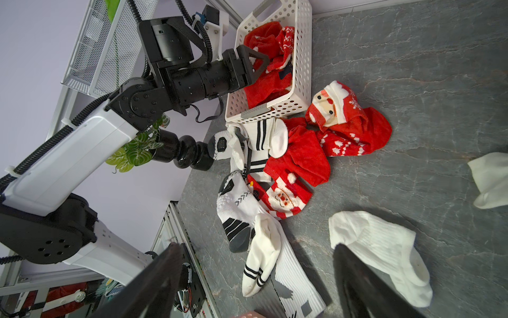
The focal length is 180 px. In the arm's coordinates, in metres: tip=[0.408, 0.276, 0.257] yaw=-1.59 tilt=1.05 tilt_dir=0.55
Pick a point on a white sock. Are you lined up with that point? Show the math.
White sock: at (379, 248)
Where the gripper would land, going straight down: (366, 238)
Gap right in the image ≈ 0.012 m
Gap up in the image ≈ -0.012 m
Image right, in the arm's axes = (cos(yaw), sin(yaw)) = (cos(-1.59), sin(-1.59)) = (-0.019, -1.000)
Image up, in the arm's axes = (-sin(yaw), cos(yaw)) = (1.000, -0.019)
Move = gap right × image right + gap up × image up = 0.012 × (-0.019, -1.000) + (-0.012) × (1.000, -0.019) = (-0.012, -0.012) m
Goal = tip + move = (0.408, 0.276) + (-0.012, -0.012) = (0.396, 0.264) m
Length of the move = √((-0.012)² + (-0.012)²) = 0.017 m
Lined up (within 0.02 m)? 0.017 < 0.02, so yes
